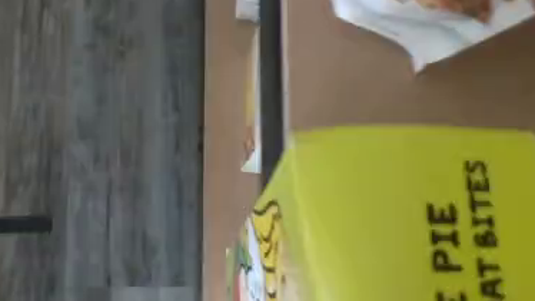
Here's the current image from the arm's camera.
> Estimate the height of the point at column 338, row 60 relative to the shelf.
0 millimeters
